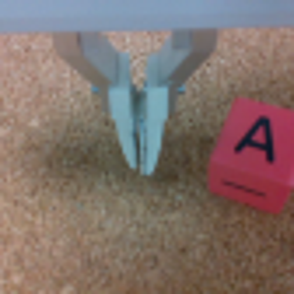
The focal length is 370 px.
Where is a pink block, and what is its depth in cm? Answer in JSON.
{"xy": [250, 162], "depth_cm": 15.4}
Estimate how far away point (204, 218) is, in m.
0.179
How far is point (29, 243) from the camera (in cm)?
18.3
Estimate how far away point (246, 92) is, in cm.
21.2
